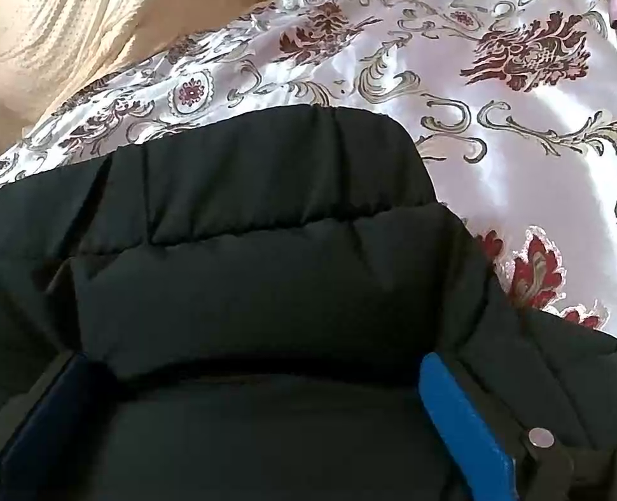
Query: Is pixel (168, 28) farther from the camera than the bedspread @ (569, 119), or is it the other way around?
Result: pixel (168, 28)
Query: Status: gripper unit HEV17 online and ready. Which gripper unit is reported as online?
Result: HEV17
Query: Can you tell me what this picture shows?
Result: A black padded garment lies on shiny, pale fabric with a red and gold floral pattern, with blue-tipped gripper fingers at the bottom edge.
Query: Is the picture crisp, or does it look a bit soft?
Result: It looks a bit soft, with fine detail smoothed over.
Query: Is pixel (186, 100) more than 60 centimetres from where the picture was taken?
Result: no
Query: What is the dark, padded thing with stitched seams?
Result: A quilted puffer garment, probably a jacket
Query: Is the camera more than 37 centimetres away from pixel (55, 24)?
Result: yes
Query: How far is pixel (493, 113) from me, looking through this camera? Use centimetres. Leave out the unit.
Result: 24.9
